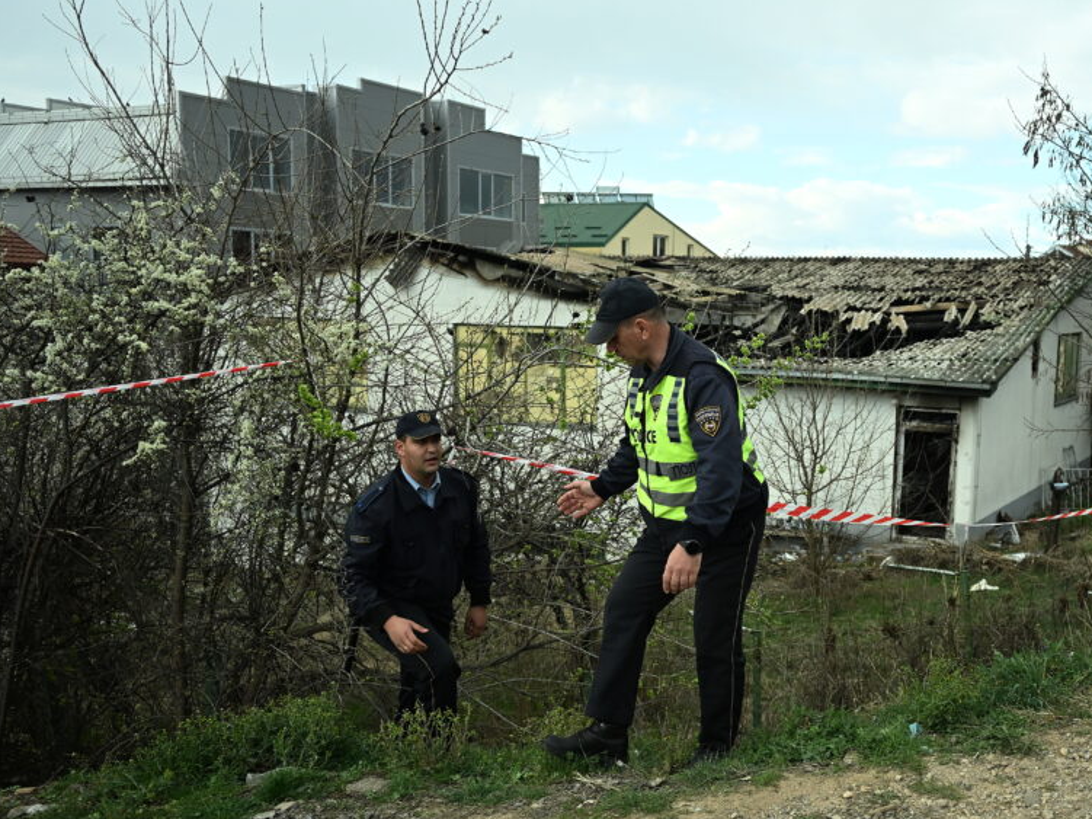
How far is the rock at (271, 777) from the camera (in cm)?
425.0
